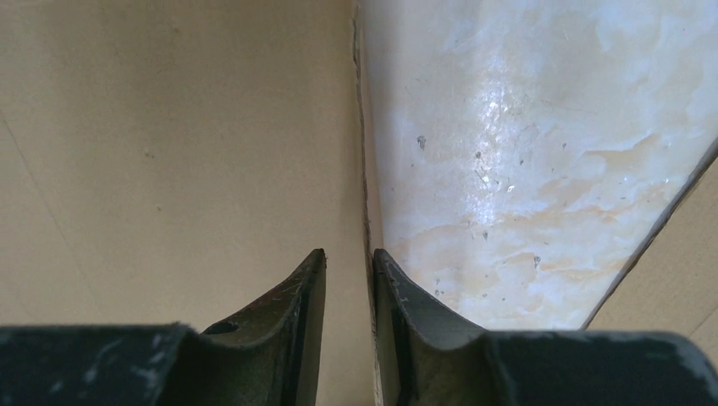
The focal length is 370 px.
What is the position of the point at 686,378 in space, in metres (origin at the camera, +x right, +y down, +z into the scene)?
(0.028, 0.015, 0.031)

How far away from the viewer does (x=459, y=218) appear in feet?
0.578

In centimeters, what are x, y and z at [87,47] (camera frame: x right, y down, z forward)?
(-12.0, -6.9, 15.9)

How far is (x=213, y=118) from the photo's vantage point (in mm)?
167

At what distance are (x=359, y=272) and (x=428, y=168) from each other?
6.7 cm

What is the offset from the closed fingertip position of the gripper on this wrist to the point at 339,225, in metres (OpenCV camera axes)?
(-0.006, -0.010, 0.035)

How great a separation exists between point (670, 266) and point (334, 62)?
0.182 m

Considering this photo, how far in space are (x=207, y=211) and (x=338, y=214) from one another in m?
0.069

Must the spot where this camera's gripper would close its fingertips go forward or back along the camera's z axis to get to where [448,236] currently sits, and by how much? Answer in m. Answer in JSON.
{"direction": "forward", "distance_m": 0.032}

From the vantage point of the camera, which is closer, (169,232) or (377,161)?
(377,161)

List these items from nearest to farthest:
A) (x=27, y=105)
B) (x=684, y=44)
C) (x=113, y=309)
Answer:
(x=684, y=44) < (x=27, y=105) < (x=113, y=309)

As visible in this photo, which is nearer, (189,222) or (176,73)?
(176,73)

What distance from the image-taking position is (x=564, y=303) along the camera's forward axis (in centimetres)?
19.0

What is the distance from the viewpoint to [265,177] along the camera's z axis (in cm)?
17.7

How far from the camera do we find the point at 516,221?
173mm

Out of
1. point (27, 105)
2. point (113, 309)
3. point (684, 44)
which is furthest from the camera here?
point (113, 309)

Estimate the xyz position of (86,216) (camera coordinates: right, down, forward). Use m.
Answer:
(-0.150, 0.006, 0.199)

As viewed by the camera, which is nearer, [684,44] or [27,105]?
[684,44]

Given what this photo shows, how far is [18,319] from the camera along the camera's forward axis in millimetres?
240

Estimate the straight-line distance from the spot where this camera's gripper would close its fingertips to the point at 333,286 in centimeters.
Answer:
5.8

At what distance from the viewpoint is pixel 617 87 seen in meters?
0.144

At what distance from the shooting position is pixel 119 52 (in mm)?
159

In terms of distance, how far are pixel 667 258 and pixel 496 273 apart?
7.7 cm

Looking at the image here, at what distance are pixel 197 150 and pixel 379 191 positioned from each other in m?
0.089

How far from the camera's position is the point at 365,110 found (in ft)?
0.520

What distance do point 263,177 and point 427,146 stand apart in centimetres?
7.9

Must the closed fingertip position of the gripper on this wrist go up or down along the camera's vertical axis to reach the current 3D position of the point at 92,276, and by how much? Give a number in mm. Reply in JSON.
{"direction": "down", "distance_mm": 22}
